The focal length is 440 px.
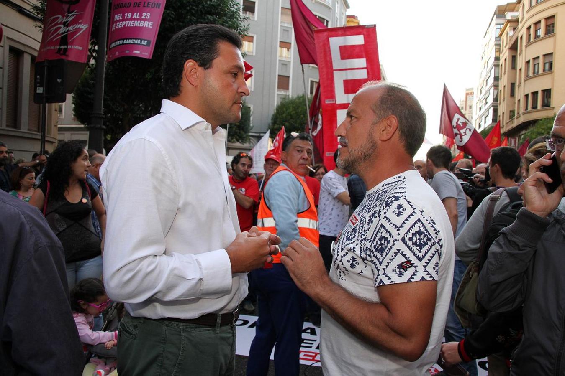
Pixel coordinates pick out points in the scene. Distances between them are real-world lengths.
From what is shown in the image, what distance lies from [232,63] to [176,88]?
0.95 ft

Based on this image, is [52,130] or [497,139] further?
[52,130]

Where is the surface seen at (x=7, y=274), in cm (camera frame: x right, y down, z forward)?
(-76, 24, 122)

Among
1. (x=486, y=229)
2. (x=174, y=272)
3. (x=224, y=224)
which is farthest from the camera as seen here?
(x=486, y=229)

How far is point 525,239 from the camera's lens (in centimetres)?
188

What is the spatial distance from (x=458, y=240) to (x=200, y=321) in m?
2.45

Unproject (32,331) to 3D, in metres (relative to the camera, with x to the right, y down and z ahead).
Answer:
(-0.71, 0.41, 1.24)

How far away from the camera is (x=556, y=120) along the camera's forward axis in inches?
79.5

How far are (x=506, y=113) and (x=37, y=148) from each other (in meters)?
50.0

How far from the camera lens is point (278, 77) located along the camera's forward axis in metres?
39.2

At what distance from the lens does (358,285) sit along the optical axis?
5.60ft

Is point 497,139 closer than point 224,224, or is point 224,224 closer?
point 224,224

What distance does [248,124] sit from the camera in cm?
3444

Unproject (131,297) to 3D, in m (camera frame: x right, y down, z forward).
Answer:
(-0.55, 0.40, 1.60)

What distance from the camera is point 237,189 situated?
6.75 m

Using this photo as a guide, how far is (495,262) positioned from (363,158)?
2.57 ft

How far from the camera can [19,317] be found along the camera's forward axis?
3.99ft

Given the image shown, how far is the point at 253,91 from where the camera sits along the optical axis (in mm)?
38656

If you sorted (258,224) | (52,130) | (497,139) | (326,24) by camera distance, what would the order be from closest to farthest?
(258,224) → (497,139) → (52,130) → (326,24)

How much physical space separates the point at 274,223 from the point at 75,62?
517 centimetres

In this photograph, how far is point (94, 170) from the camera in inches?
241

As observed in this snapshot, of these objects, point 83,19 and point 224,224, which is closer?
point 224,224

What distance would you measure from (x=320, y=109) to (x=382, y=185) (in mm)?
7882
